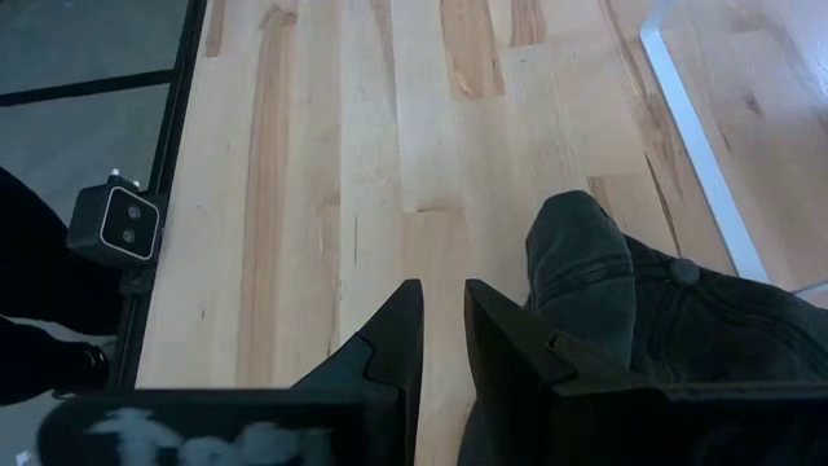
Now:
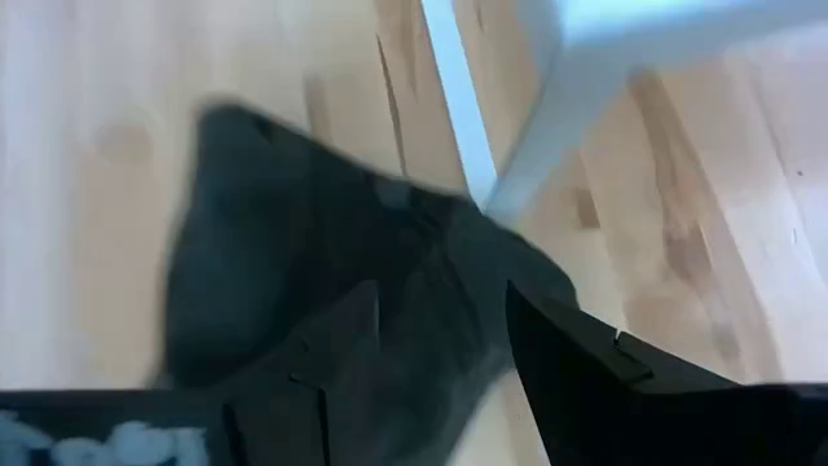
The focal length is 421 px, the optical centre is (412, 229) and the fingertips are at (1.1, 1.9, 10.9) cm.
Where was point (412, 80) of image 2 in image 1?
[677, 185]
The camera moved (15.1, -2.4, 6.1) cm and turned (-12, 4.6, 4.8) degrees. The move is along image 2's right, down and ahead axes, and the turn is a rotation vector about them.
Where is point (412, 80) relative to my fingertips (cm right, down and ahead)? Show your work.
In image 1: (677, 185)
Lens distortion: small
Corrected for the turn = (677, 185) rotated by (12, -4.6, -4.8) degrees = (635, 76)
Shift in x = 635 - 412 = 223 px
Pixels from centre = 635 - 412 = 223 px
Depth = (focal length · move right - pixels from centre · move ahead) / shift = (421 · 15.1 - 223 · 6.1) / 223 = (6357.1 - 1360.3) / 223 = 4996.8 / 223 = 22.4 cm
Right of the camera = (x - centre x) · depth / focal length = (412 - 412) · 22.4 / 421 = 0.0 cm
Down from the camera = (y - centre y) · depth / focal length = (80 - 229) · 22.4 / 421 = -7.9 cm
Offset = (right, down, depth) - fingertips = (0.0, -7.9, 22.4) - (1.1, 1.9, 10.9) = (-1.1, -9.8, 11.5) cm
Between the fingers? no
